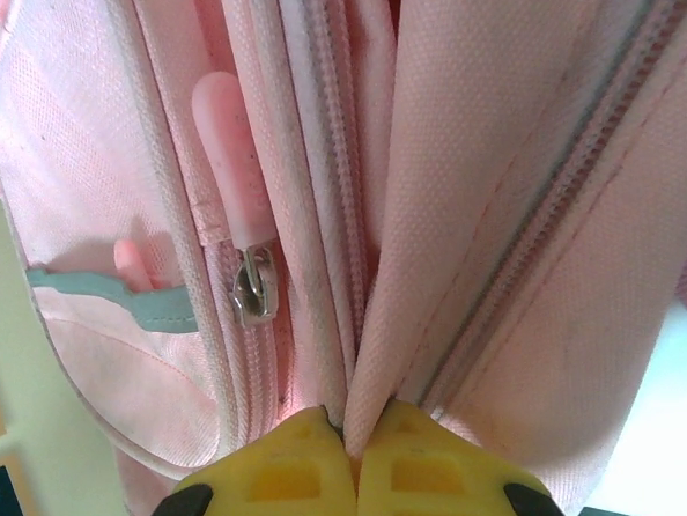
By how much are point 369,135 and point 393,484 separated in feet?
0.183

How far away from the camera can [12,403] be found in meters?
0.505

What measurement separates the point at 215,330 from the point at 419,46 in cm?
7.2

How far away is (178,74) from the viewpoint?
0.088 metres

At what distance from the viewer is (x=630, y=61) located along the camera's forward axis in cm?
6.5

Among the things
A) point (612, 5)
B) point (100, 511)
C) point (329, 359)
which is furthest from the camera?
point (100, 511)

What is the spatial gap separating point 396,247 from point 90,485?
613 millimetres

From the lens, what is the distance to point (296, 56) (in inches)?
2.74

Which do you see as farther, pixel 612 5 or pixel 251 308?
pixel 251 308

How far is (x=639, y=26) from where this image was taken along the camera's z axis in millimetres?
64

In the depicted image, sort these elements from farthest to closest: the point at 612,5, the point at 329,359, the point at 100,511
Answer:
1. the point at 100,511
2. the point at 329,359
3. the point at 612,5

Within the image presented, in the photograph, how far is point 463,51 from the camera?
0.062 m

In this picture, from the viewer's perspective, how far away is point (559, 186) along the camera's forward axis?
0.076 m

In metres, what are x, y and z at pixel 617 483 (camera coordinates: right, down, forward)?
(0.068, 0.055, 0.110)

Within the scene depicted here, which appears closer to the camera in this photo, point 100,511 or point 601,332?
point 601,332

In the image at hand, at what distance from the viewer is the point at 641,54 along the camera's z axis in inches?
2.55

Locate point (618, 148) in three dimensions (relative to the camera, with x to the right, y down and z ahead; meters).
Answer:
(0.043, -0.017, 0.070)

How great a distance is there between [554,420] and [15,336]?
1.957ft

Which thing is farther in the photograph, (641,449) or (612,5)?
(641,449)

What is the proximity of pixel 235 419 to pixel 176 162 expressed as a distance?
0.066m

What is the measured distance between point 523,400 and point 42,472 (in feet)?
1.966

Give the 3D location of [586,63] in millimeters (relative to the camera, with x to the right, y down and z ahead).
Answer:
(36, -29, 67)

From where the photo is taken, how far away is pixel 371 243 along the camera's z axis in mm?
83
